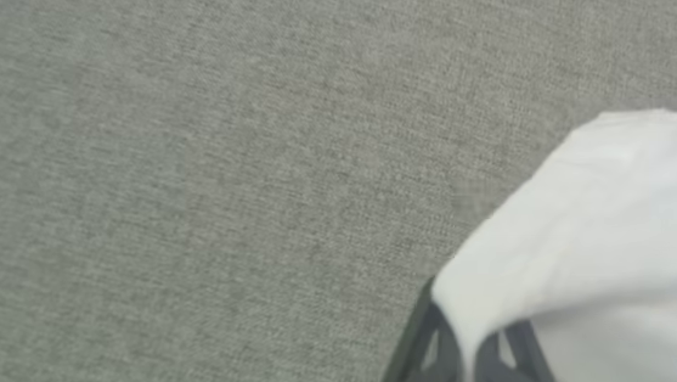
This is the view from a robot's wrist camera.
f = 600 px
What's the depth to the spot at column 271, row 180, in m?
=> 0.170 m
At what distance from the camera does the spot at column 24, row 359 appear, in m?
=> 0.150 m
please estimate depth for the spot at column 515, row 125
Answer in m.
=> 0.180 m
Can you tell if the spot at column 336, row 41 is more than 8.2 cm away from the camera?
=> Yes
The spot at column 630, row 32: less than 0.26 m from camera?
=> Yes
